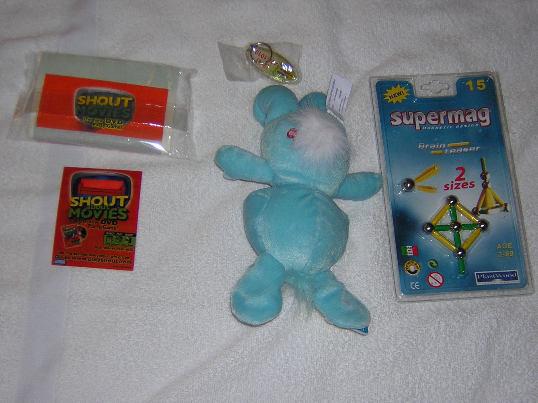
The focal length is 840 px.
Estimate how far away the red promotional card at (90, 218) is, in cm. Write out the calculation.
Edges: (101, 168), (92, 267)
Physical size ≈ 11.1 cm
Size in pixels = sqrt((101 - 92)^2 + (267 - 168)^2) = 99 px
Depth = focal length * physical size / size in pixels = 840 * 11.1 / 99 = 94.2 cm
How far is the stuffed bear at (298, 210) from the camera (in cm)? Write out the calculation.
Edges: (273, 84), (273, 318)
Physical size ≈ 25.4 cm
Size in pixels = 318 - 84 = 234 px
Depth = focal length * physical size / size in pixels = 840 * 25.4 / 234 = 91.2 cm
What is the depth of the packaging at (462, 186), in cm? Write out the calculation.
Edges: (437, 75), (465, 297)
Physical size ≈ 25.8 cm
Size in pixels = sqrt((465 - 437)^2 + (297 - 75)^2) = 224 px
Depth = focal length * physical size / size in pixels = 840 * 25.8 / 224 = 96.8 cm
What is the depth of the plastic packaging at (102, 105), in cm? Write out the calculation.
Edges: (20, 94), (192, 113)
Physical size ≈ 19.9 cm
Size in pixels = sqrt((192 - 20)^2 + (113 - 94)^2) = 173 px
Depth = focal length * physical size / size in pixels = 840 * 19.9 / 173 = 96.6 cm
